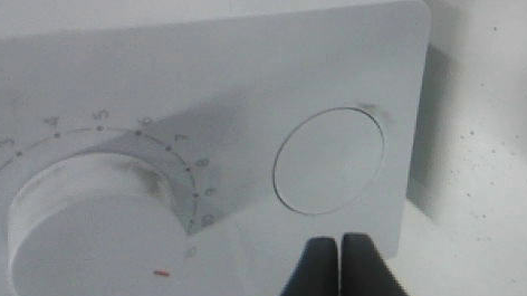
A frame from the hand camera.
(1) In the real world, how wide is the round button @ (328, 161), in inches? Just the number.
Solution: 1.4
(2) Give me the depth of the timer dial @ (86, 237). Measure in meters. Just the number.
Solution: 0.117
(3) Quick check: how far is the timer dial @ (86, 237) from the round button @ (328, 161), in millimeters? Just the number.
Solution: 67
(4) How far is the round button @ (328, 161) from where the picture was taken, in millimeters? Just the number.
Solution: 158
